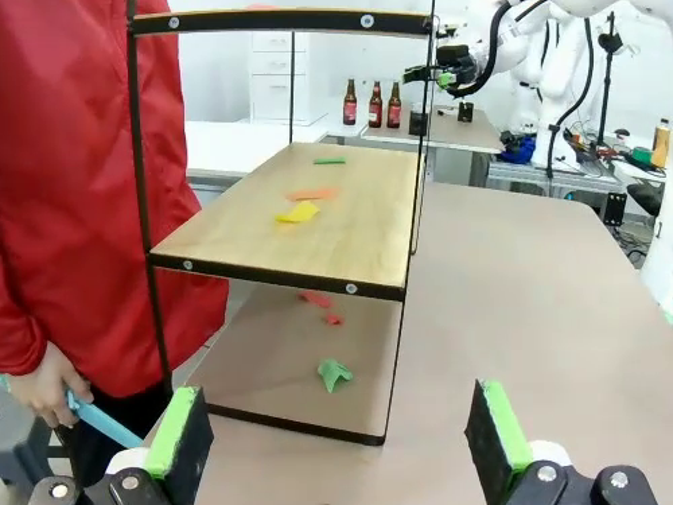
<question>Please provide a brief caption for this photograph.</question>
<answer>Shelving rack with paper scraps in a robotics lab</answer>
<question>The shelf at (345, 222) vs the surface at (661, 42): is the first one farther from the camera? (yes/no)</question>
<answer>no</answer>
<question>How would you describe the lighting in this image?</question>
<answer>Bright and fairly even</answer>
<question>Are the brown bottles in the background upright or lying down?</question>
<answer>Upright</answer>
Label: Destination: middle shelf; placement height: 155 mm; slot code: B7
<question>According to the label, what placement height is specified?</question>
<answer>155 mm</answer>
